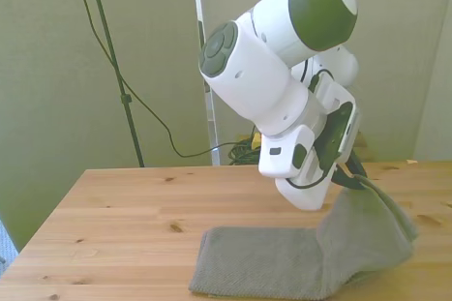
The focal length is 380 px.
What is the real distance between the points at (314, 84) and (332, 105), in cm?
4.3
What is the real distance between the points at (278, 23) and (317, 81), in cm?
12.6
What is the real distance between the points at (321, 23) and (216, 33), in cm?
12.5
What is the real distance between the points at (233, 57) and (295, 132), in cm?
12.8
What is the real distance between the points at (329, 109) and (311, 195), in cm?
13.3
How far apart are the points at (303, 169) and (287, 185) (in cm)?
3.0
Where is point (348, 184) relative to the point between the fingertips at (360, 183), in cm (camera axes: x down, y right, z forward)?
0.2, -2.5, -1.9
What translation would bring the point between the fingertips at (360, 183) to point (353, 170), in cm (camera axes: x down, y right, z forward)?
-2.0, -1.8, -2.5
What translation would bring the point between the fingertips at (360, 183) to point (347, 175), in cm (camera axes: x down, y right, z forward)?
-1.1, -3.2, -4.3
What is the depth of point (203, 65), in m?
0.461
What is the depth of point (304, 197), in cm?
53.9
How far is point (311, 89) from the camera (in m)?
0.560
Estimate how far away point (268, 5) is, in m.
0.479
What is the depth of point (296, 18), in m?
0.456
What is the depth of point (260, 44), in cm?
45.4
